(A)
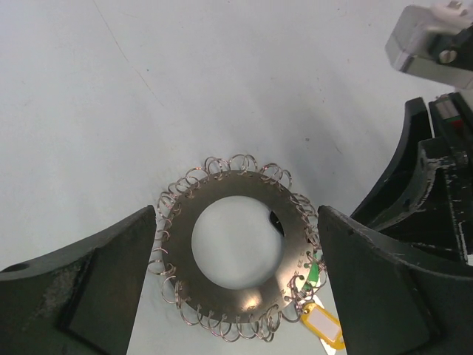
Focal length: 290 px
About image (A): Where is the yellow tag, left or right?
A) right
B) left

A

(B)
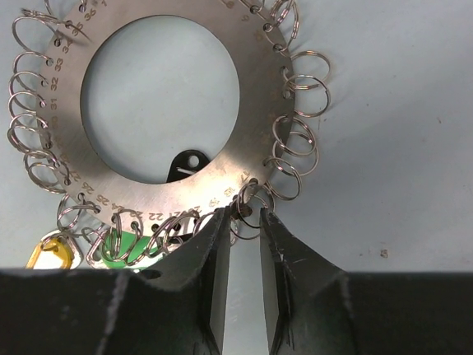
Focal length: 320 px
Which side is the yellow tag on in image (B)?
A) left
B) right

A

